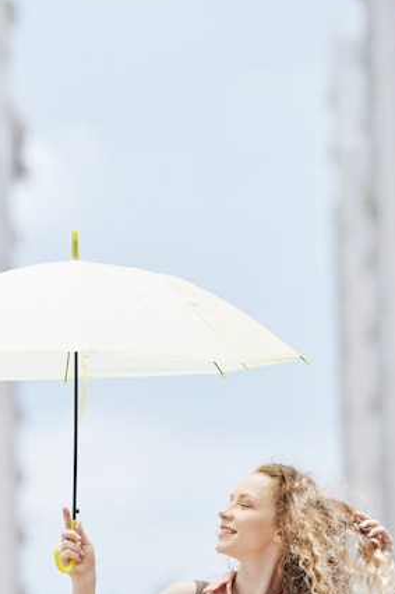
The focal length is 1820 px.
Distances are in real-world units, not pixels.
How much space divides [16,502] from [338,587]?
200ft

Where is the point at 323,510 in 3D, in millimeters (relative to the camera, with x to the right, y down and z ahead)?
(323, 549, 4681)

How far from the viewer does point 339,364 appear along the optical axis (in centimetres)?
7508

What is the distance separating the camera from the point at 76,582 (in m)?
4.53

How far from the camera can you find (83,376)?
517 centimetres

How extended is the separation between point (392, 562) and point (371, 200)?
55353 millimetres

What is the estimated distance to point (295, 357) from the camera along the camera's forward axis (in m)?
5.02

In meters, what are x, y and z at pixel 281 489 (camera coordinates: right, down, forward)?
(0.22, 0.50, 4.69)

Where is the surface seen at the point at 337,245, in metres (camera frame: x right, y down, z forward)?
(6.06, -2.24, 79.12)

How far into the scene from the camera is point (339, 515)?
470 cm

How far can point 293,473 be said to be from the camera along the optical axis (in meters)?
4.74

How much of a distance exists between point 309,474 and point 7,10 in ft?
209

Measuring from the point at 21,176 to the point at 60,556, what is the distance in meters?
69.9

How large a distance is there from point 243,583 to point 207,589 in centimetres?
9

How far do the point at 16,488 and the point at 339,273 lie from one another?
19981 mm

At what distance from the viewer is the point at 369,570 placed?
4666mm

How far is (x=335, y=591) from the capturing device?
4.61 meters

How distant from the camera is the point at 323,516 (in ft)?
15.3
